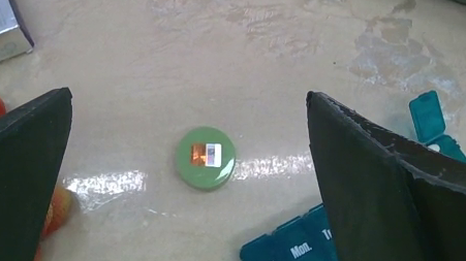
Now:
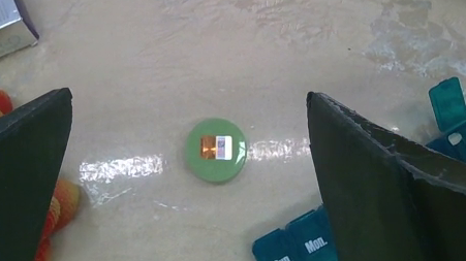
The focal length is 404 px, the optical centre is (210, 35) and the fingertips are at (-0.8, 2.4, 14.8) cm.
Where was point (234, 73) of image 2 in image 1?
[224, 84]
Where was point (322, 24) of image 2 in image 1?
[309, 38]
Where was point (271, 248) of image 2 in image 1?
[258, 253]
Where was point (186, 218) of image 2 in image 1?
[175, 224]
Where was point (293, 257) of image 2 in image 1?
out of view
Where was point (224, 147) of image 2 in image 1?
[213, 155]
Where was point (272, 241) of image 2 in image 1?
[259, 247]
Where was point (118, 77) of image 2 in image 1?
[111, 85]
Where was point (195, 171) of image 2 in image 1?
[185, 178]
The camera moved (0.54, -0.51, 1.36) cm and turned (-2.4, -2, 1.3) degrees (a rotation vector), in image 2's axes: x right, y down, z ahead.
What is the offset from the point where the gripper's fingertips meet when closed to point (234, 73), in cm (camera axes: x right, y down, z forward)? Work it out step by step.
Same point in image 1: (224, 84)
Lens distortion: small
Without the rotation = (224, 84) rotated by (2.4, 2, -1.3) degrees = (239, 66)
Disparity in y = 66 - 73 = -7 px, too small to triangulate
Depth ≈ 36.0 cm
Right of the camera = (x - centre x) · depth / focal length = (234 - 210) · 36.0 / 404 = 2.1 cm
Down from the camera = (y - centre y) · depth / focal length = (73 - 35) · 36.0 / 404 = 3.4 cm
Offset = (right, down, depth) - fingertips = (2.1, 3.4, 36.0) - (-0.8, 2.4, 14.8) = (2.9, 1.0, 21.2) cm
Would closing now pinch that exact spot? no
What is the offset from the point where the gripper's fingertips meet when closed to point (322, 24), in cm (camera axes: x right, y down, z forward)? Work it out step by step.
Same point in image 1: (309, 38)
Lens distortion: small
Without the rotation = (309, 38) rotated by (2.4, 2, -1.3) degrees = (324, 19)
Disparity in y = 19 - 24 = -5 px, too small to triangulate
Depth ≈ 37.9 cm
Right of the camera = (x - centre x) · depth / focal length = (322 - 210) · 37.9 / 404 = 10.5 cm
Down from the camera = (y - centre y) · depth / focal length = (24 - 35) · 37.9 / 404 = -1.0 cm
Offset = (right, down, depth) - fingertips = (10.5, -1.0, 37.9) - (-0.8, 2.4, 14.8) = (11.3, -3.4, 23.1) cm
Would closing now pinch that exact spot? no
